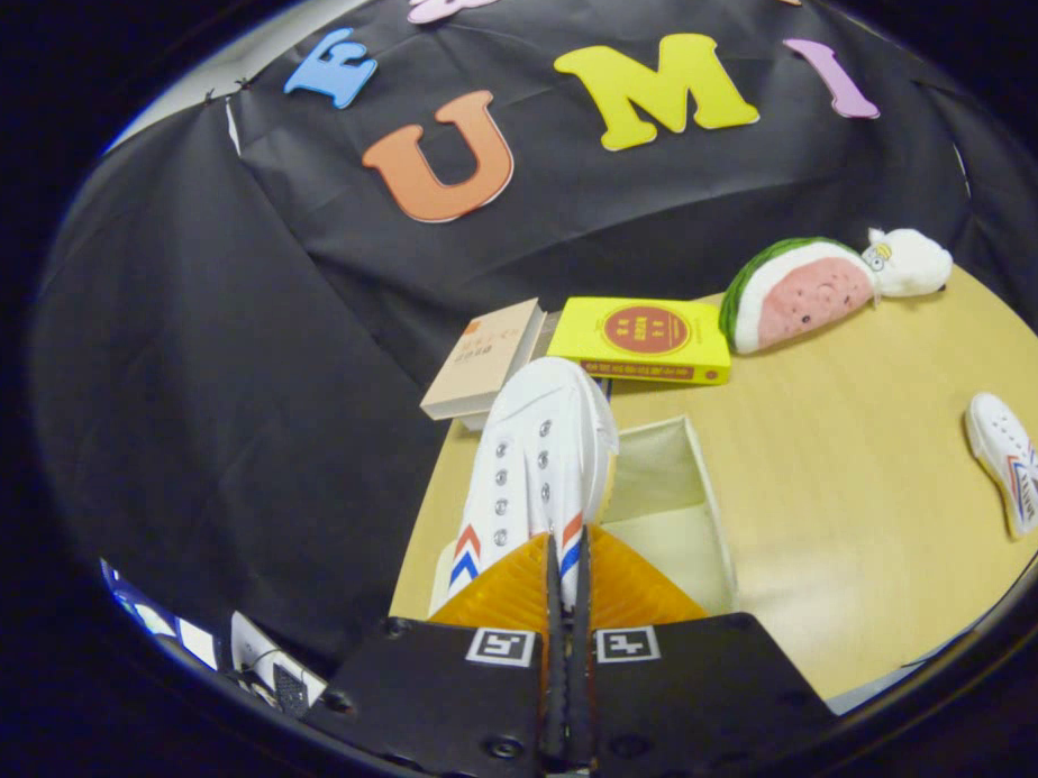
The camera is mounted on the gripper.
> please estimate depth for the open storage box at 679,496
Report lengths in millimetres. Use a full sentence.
The depth of the open storage box at 679,496 is 335 millimetres.
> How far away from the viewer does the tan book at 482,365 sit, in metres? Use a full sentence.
The camera is separated from the tan book at 482,365 by 0.551 metres.
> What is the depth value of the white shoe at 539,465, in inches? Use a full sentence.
From where the picture was taken, the white shoe at 539,465 is about 6.3 inches away.
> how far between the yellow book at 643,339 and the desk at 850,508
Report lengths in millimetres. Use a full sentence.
Measured point to point, the yellow book at 643,339 and the desk at 850,508 are 383 millimetres apart.
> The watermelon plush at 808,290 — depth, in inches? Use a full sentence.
The watermelon plush at 808,290 lies at roughly 17.0 inches from the camera.
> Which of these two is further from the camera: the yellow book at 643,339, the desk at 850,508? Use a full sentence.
When the yellow book at 643,339 and the desk at 850,508 are compared by camera distance, the farther is the yellow book.
